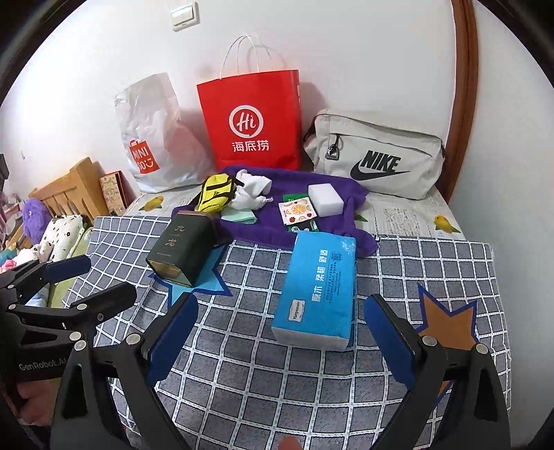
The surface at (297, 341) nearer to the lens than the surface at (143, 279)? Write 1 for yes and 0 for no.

1

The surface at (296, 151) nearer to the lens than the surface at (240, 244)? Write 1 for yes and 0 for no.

0

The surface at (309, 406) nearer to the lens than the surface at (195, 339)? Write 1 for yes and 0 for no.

1

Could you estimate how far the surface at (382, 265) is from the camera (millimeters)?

Roughly 320 mm.

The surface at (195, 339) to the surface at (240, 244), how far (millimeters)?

Close to 185 mm.

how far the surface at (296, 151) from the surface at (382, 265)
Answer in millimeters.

Roughly 332 mm in a straight line.

